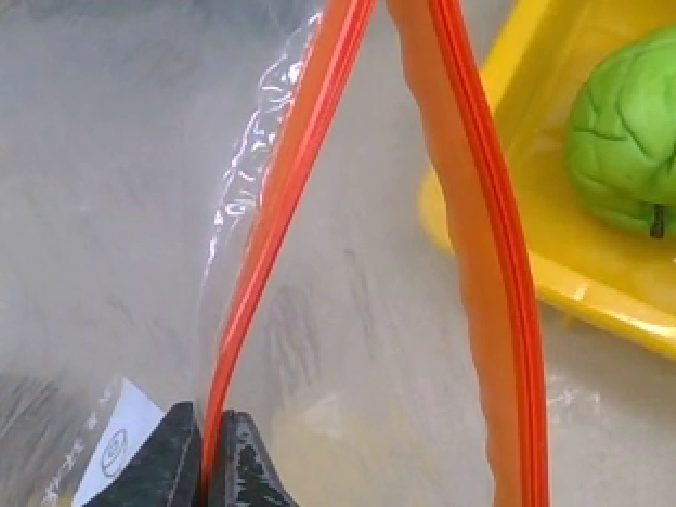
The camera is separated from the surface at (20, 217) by 39.6 centimeters.
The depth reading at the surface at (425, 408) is 36.1 centimeters.
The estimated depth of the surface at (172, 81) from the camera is 40.2 centimeters.
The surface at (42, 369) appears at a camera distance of 37.8 centimeters.
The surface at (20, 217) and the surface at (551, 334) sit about 22.6 centimeters from each other.
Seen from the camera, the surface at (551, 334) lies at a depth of 36.3 centimeters.
